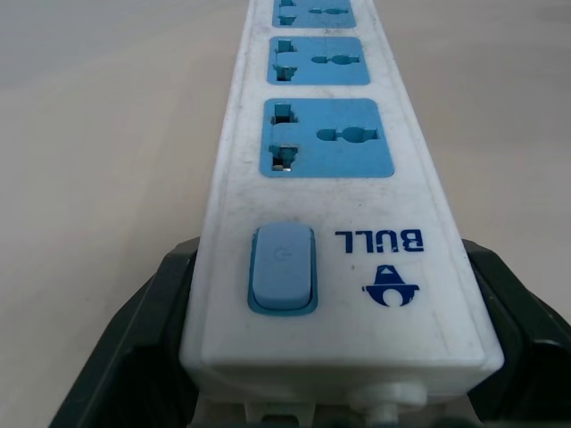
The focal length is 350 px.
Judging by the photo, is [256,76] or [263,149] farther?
[256,76]

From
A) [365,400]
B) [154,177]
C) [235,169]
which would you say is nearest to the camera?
[365,400]

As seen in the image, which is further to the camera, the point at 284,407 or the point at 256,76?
the point at 256,76

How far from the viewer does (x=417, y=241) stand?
69 mm

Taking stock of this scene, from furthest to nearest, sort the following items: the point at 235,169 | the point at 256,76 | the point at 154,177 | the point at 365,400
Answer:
the point at 154,177 → the point at 256,76 → the point at 235,169 → the point at 365,400

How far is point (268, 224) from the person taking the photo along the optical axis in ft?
0.226

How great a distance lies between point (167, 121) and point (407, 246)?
0.412 feet

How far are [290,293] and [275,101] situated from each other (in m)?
0.060

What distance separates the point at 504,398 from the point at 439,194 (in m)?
0.041

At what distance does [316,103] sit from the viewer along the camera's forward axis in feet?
0.325

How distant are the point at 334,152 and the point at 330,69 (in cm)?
3.9

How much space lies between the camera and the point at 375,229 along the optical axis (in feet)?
0.233

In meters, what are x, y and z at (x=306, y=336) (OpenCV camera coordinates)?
(0.003, 0.021, 0.059)

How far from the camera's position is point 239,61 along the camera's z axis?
0.377ft

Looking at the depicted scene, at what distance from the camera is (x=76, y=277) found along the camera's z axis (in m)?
0.109

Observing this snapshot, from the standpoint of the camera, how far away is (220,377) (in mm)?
61

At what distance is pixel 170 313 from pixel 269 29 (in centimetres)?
10.8

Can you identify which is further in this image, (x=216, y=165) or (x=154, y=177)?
(x=154, y=177)

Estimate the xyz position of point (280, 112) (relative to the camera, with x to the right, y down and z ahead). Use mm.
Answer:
(-1, -29, 100)

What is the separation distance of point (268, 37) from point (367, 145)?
2.52 inches

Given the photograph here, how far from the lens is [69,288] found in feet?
0.350

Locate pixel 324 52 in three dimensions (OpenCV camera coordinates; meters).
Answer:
(0.013, -0.055, 0.117)

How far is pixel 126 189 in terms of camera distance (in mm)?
132
